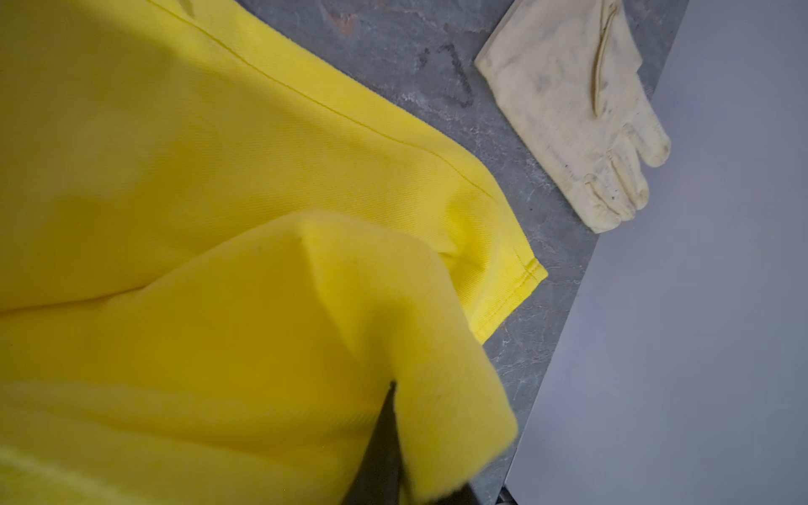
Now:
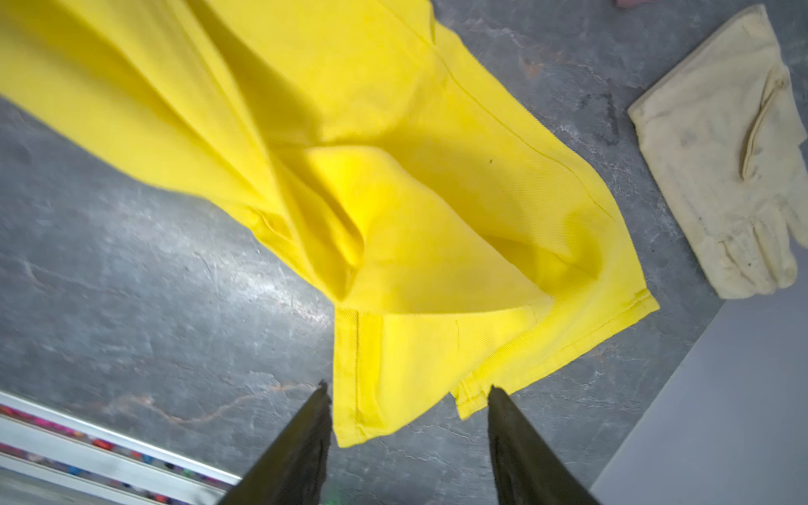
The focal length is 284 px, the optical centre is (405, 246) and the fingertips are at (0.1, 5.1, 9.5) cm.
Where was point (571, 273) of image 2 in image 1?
[460, 267]
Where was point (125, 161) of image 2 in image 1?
out of view
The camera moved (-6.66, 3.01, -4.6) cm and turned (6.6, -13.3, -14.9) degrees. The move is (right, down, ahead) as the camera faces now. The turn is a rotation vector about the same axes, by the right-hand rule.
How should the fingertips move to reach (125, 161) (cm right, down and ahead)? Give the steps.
Same point in image 1: out of view, so can't triangulate
Depth by eye ~ 17.4 cm
Right of the camera ~ -17.3 cm
Down from the camera ~ -4.8 cm
Offset = (right, down, depth) - fingertips = (-17.3, -4.8, 17.4) - (0.1, 5.1, 9.5) = (-17.4, -9.9, 7.9) cm
If I closed now, would that point be between the fingertips? no
